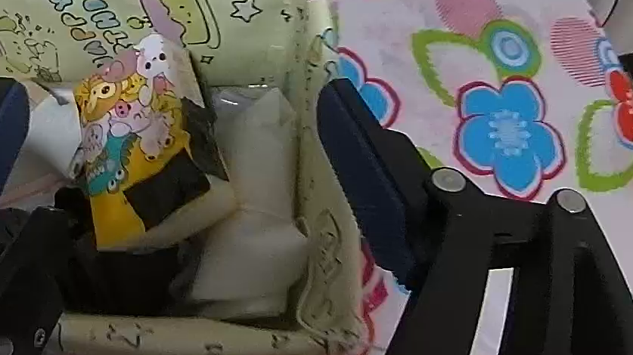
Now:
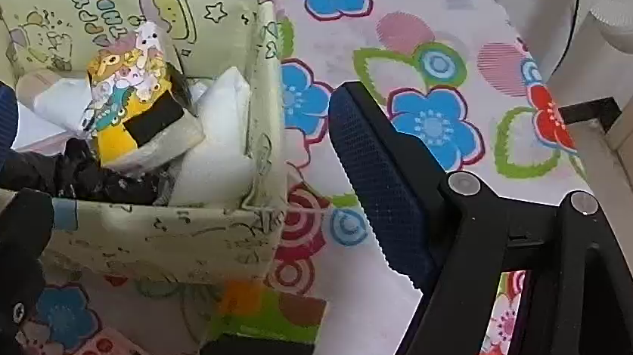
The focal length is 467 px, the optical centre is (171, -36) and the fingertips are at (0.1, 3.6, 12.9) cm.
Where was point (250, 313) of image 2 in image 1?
out of view
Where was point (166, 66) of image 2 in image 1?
[180, 107]
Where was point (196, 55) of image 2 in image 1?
[221, 61]
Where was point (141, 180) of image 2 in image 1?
[153, 255]
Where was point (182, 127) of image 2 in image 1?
[207, 199]
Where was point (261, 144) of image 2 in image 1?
[323, 226]
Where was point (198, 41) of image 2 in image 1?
[223, 46]
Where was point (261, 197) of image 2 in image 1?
[322, 304]
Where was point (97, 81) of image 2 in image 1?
[87, 120]
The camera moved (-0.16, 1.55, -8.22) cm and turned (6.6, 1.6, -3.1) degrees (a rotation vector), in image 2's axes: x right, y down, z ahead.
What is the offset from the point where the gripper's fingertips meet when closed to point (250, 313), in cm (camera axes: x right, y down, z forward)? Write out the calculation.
In image 1: out of view, so can't triangulate
Estimated depth ≈ 17.9 cm
Right of the camera ≈ 3.9 cm
Down from the camera ≈ 17.2 cm
From the fingertips = (right, down, depth) - fingertips = (3.9, 17.2, 17.9) - (0.1, 3.6, 12.9) = (3.8, 13.6, 5.0) cm
Between the fingers? no
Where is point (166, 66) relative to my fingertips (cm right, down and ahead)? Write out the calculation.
In image 1: (180, 107)
Lens distortion: small
With the camera's turn undone = (180, 107) rotated by (-6.6, -1.6, 3.1) degrees = (157, 168)
Shift in y = 168 - 66 = 102 px
Pixels from centre = 168 - (-36) = 204 px
Depth = (focal length · move down - pixels from centre · move ahead) / shift = (467 · 1.55 - 204 · (-8.22)) / 102 = (723.85 - (-1676.88)) / 102 = 2400.73 / 102 = 23.5 cm
Right of the camera ≈ -0.3 cm
Down from the camera ≈ 5.3 cm
From the fingertips = (right, down, depth) - fingertips = (-0.3, 5.3, 23.5) - (0.1, 3.6, 12.9) = (-0.4, 1.7, 10.6) cm
Between the fingers? no
